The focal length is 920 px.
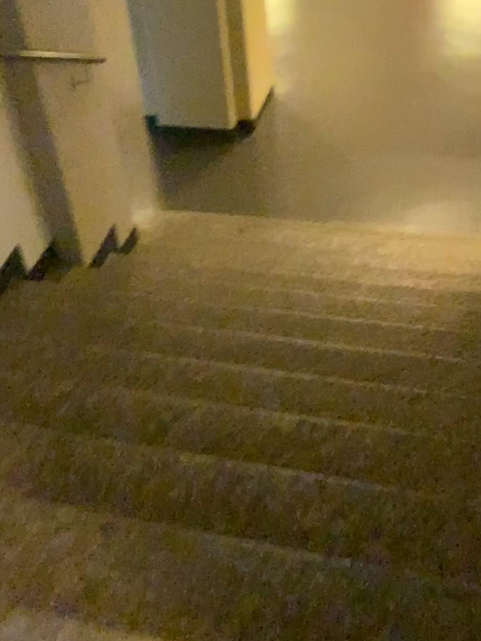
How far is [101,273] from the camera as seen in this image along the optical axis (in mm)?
3999

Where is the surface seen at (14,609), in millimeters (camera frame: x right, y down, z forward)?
(-395, 504, 1605)

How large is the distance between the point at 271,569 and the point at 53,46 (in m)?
2.59

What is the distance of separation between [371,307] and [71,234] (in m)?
1.39

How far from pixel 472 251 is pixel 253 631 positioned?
3.35 meters

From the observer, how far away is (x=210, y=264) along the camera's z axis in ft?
13.7

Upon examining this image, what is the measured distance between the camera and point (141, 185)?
473 centimetres

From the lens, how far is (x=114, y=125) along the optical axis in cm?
426

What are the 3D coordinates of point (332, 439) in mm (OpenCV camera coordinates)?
(235, 303, 2372)

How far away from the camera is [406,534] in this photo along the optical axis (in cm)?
187

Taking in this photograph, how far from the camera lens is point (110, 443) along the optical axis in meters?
2.30

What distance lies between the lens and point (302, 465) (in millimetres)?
2215

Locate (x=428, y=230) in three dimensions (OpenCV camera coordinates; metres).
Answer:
(1.02, -0.49, 5.02)

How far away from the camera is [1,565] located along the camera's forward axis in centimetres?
172

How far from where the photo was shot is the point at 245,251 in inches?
174
